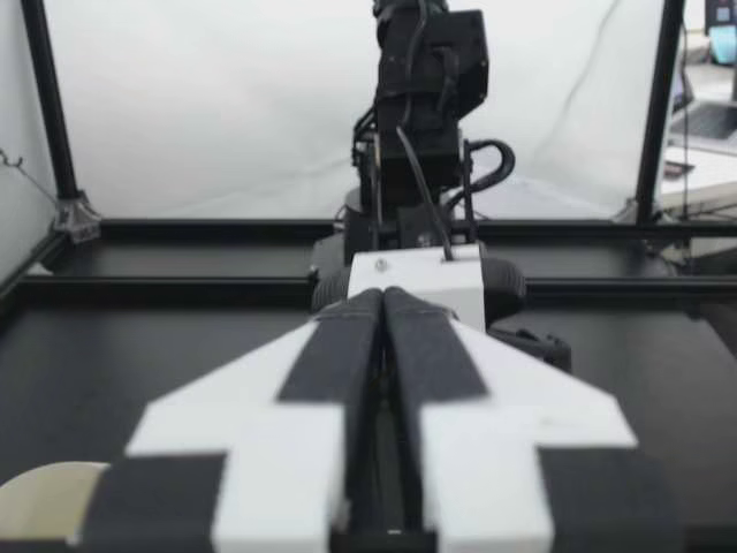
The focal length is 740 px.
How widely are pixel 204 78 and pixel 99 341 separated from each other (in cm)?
37.2

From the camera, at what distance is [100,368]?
677 mm

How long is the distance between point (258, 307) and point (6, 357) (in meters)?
0.243

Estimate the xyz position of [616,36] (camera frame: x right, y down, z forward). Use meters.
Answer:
(0.276, -0.290, 0.899)

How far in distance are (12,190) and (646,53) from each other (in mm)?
750

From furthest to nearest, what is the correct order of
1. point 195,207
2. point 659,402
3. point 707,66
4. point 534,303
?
point 707,66 > point 195,207 > point 534,303 > point 659,402

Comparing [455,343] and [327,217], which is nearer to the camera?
[455,343]

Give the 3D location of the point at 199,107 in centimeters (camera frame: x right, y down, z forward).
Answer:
(-24.4, -21.0, 93.4)

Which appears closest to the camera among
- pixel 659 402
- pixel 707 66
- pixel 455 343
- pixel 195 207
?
pixel 455 343

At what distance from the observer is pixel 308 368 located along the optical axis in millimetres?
79

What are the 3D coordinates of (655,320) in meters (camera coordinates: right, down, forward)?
(0.269, 0.049, 0.748)

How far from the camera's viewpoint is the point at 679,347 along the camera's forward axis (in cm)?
70.3

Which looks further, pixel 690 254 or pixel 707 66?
pixel 707 66

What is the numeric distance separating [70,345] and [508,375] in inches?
28.14

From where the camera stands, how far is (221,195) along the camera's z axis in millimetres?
995

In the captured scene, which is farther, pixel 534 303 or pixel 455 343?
pixel 534 303

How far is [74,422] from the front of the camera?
1.984 ft

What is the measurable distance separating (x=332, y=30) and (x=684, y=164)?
0.590 meters

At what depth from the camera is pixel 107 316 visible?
0.762 metres

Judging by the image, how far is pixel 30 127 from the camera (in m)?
0.858

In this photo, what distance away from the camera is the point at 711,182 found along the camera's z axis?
108.1 cm

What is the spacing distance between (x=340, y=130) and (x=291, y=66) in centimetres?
10.1

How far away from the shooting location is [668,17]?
0.838m
